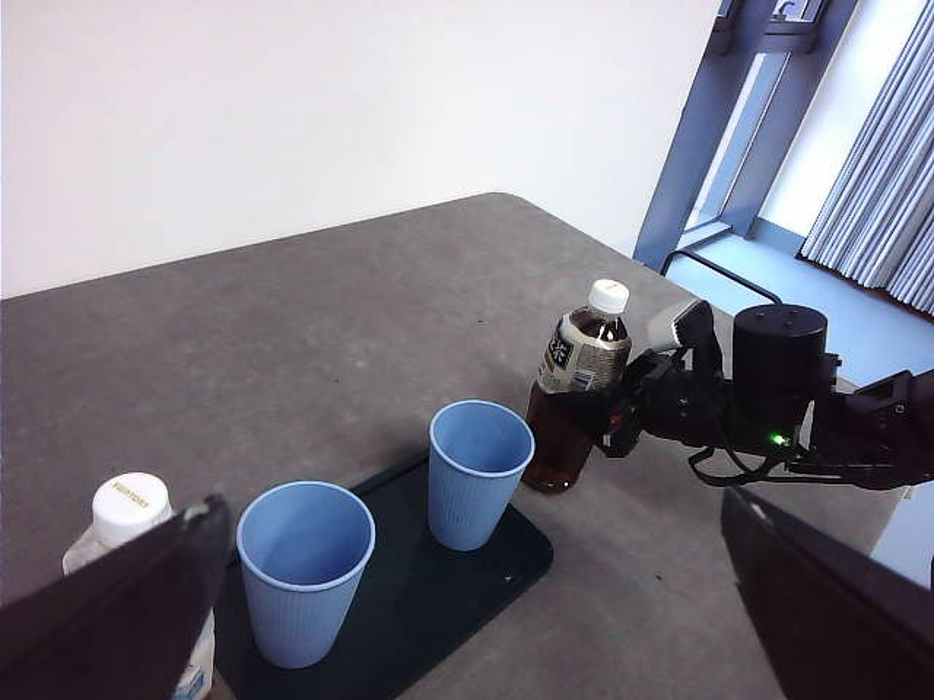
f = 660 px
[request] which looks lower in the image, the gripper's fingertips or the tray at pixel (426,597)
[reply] The tray at pixel (426,597).
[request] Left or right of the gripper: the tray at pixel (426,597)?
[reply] Left.
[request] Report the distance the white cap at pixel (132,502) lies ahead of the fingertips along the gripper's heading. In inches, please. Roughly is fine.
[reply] 6 inches.
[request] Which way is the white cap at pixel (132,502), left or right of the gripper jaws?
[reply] Left.
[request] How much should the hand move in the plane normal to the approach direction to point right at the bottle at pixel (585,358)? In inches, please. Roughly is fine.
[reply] Right 3 inches, then down 5 inches.
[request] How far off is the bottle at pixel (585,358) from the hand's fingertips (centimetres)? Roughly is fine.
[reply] 43 centimetres.
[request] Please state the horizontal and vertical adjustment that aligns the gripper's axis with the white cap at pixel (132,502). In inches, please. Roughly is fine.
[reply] Left 6 inches, then down 4 inches.
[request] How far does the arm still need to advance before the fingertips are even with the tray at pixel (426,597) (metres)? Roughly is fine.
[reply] 0.32 metres.
